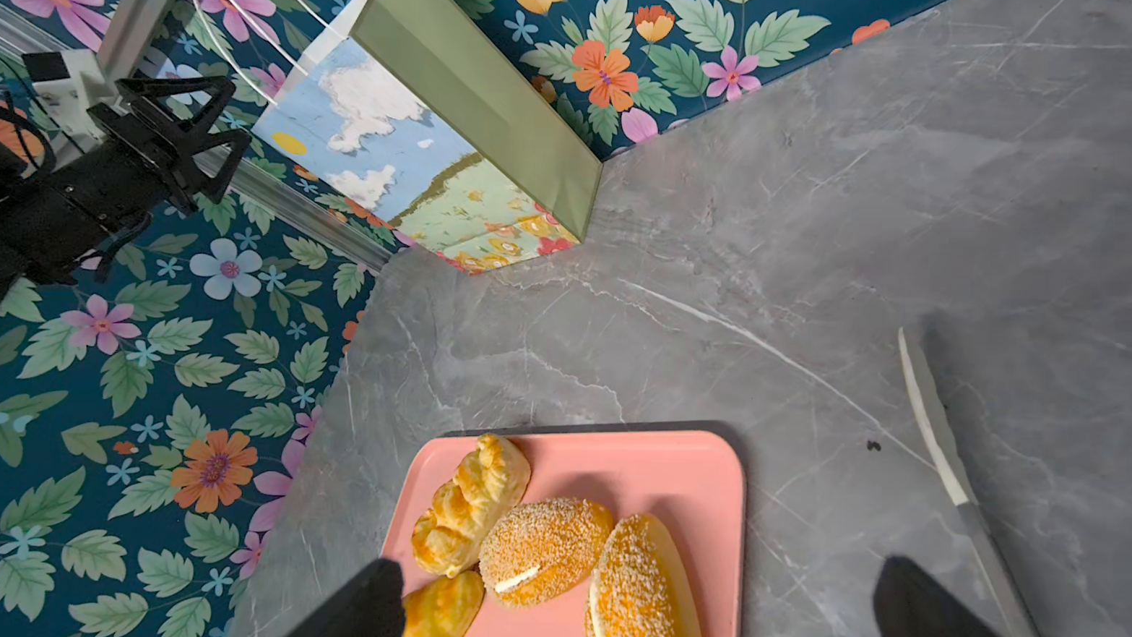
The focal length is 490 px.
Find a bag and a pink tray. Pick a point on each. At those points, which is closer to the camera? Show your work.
Bag: pixel (404, 112), depth ~ 42.2 cm
Pink tray: pixel (670, 473), depth ~ 34.7 cm
Comparison: 34.7 < 42.2
Closer: pink tray
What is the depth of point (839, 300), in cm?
33.6
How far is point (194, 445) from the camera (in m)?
0.68
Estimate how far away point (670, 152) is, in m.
0.52
